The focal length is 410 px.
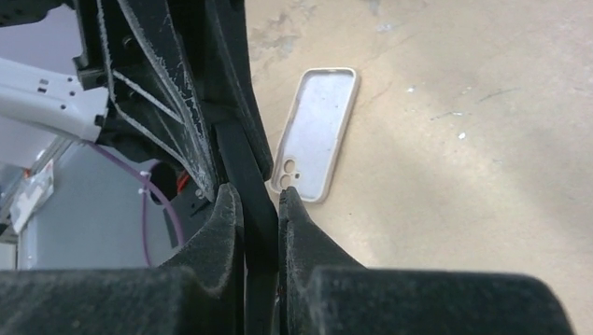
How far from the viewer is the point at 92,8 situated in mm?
173

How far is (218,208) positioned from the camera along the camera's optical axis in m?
0.11

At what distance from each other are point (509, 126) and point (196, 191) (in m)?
0.37

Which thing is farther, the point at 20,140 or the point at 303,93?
the point at 20,140

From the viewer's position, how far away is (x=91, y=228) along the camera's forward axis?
0.68 m

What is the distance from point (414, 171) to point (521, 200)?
8.8 cm

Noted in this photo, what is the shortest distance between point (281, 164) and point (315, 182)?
55mm

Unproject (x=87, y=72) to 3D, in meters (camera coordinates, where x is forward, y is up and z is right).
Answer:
(0.191, 0.047, -0.103)

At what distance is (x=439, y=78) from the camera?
0.39 metres

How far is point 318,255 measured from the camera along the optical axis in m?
0.09

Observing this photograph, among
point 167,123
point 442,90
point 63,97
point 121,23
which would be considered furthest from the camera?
point 63,97

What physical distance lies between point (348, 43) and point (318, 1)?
0.297ft

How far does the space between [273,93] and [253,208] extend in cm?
41.0

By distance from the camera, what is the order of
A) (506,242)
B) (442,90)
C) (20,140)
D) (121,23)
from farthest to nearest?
1. (20,140)
2. (442,90)
3. (506,242)
4. (121,23)

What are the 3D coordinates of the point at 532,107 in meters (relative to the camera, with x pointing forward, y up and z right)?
(0.331, 0.048, 0.186)

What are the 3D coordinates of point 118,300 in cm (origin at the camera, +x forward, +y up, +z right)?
(3.2, -1.1, -1.4)

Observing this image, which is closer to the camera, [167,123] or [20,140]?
[167,123]

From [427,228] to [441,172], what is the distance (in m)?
0.05

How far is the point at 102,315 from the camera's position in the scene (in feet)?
0.10

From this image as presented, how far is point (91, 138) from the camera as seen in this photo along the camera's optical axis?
1.484 ft

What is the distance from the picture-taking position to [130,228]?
0.61m

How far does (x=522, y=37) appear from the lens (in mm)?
350
